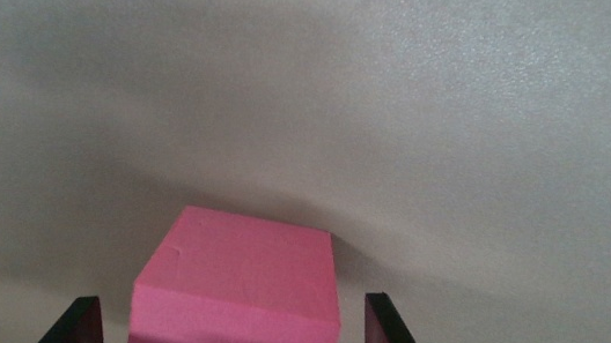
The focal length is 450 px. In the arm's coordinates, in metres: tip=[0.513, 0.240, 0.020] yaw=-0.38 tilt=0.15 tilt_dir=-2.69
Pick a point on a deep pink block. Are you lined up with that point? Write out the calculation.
Deep pink block: at (236, 315)
Where the gripper would land: (234, 300)
Gap right in the picture ≈ 0.007 m
Gap up in the picture ≈ 0.021 m, after correcting for the viewing angle (in raw pixels, the point is below the landing spot)
Picture right, in the arm's axes = (cos(yaw), sin(yaw)) = (cos(-0.38), sin(-0.38)) = (0.929, -0.371)
Picture up, in the arm's axes = (-sin(yaw), cos(yaw)) = (0.371, 0.929)
Move = gap right × picture right + gap up × picture up = 0.007 × (0.929, -0.371) + 0.021 × (0.371, 0.929) = (0.014, 0.017) m
Goal = tip + move = (0.513, 0.240) + (0.014, 0.017) = (0.527, 0.257) m
Length of the move = √(0.014² + 0.017²) = 0.022 m
Lined up (within 0.02 m)? 0.022 ≥ 0.02, so no
